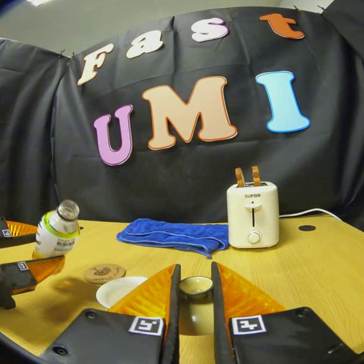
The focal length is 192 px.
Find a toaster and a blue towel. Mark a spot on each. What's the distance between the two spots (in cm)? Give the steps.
Toaster: pixel (254, 214), depth ≈ 41.4 cm
Blue towel: pixel (172, 235), depth ≈ 51.2 cm
Gap in the image plane ≈ 21.4 cm
Depth gap = 51.2 − 41.4 = 9.8 cm
Distance = √(gap in the image plane² + depth gap²) = √(21.4² + 9.8²) = 23.5 cm
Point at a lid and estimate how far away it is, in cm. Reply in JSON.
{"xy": [195, 288], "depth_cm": 11.4}
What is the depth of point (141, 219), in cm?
63.8
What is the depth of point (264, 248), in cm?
42.2
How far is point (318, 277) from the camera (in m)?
0.245
